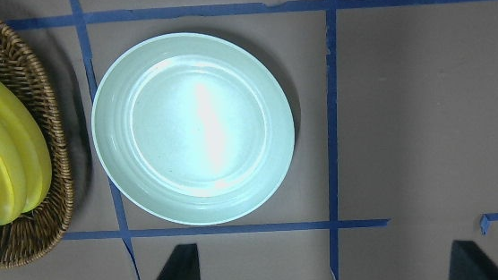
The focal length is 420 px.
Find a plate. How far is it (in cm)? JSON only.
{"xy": [193, 129], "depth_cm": 42.7}
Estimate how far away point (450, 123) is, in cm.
43.2
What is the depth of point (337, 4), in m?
0.391
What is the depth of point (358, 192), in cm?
46.0
